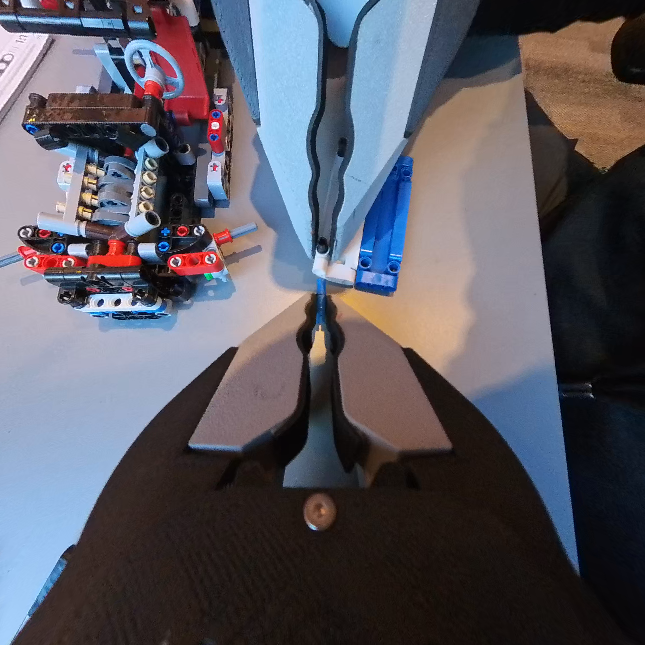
Point (121, 269) from point (400, 615), distance?
A. 8.0 in
B. 16.7 in
C. 11.6 in
D. 5.5 in

D. 5.5 in

Judging by depth only, is point (503, 461) nearer to the viewer than point (400, 615)?
A. No
B. Yes

A. No

I'd like the distance from the camera to point (121, 269).
A. 2.3 in
B. 1.2 in
C. 9.1 in
D. 4.6 in

D. 4.6 in

camera distance: point (223, 341) less than point (214, 605)?
A. No
B. Yes

A. No

Which sits in front relative to the camera, point (381, 114) or point (598, 269)?
A. point (598, 269)
B. point (381, 114)

B. point (381, 114)

